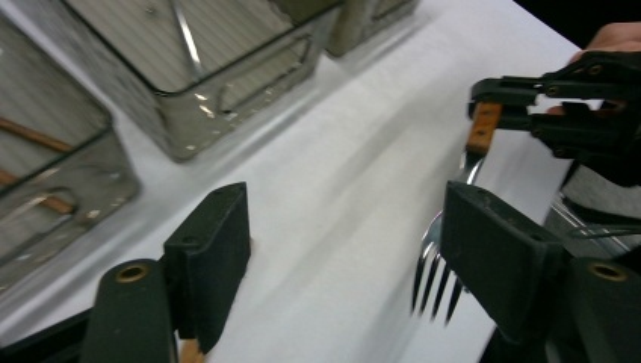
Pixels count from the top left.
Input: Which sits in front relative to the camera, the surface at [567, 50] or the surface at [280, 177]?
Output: surface at [280, 177]
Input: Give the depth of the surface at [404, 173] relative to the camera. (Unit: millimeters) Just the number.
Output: 278
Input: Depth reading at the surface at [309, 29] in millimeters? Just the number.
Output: 221
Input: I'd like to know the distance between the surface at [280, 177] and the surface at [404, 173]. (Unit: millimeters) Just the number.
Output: 106
